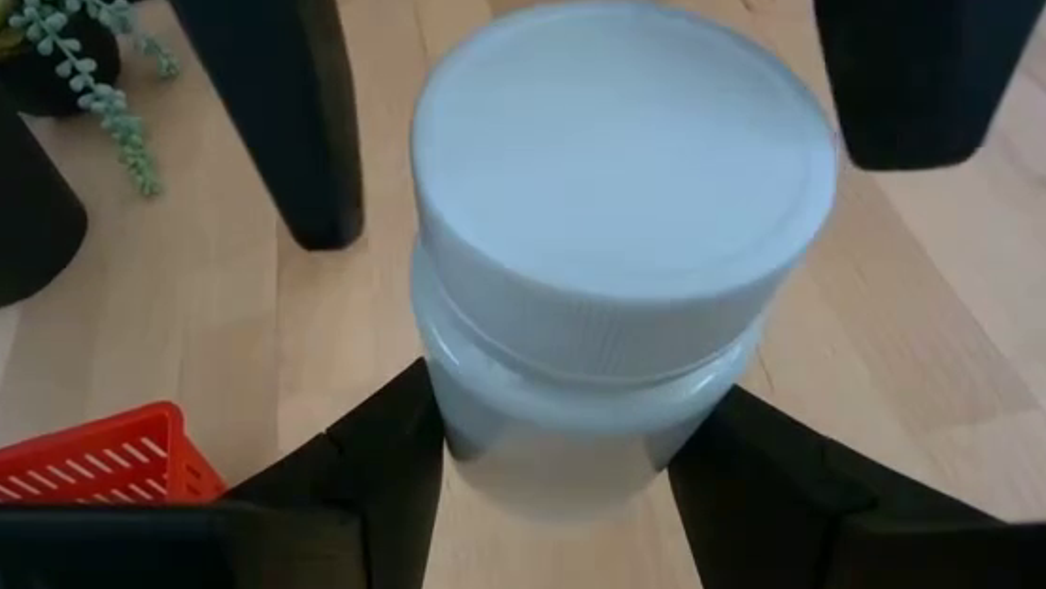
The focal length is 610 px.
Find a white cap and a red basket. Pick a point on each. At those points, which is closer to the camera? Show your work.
White cap: pixel (622, 140), depth ~ 5.7 cm
Red basket: pixel (123, 461), depth ~ 22.1 cm
Depths: 5.7 < 22.1
Closer to the camera: white cap
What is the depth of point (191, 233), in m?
0.326
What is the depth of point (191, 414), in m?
0.267
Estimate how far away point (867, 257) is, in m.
0.257
